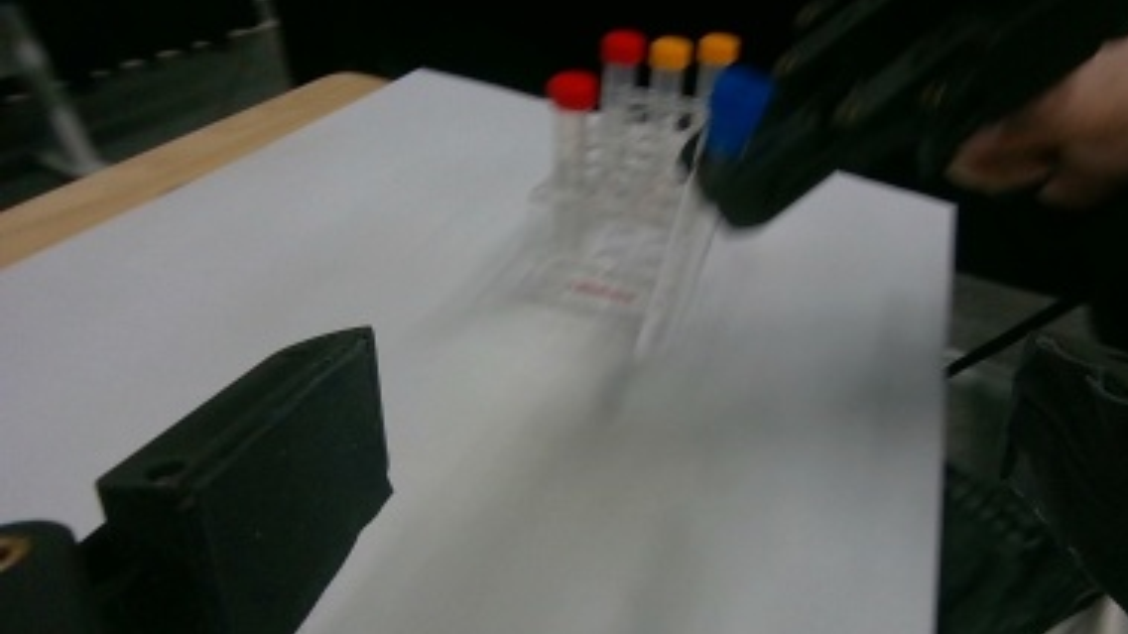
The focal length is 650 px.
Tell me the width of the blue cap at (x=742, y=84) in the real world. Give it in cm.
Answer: around 1.5 centimetres
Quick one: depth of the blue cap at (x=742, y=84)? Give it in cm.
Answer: around 18.4 centimetres
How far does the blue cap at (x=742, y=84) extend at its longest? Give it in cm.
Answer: around 2.5 centimetres
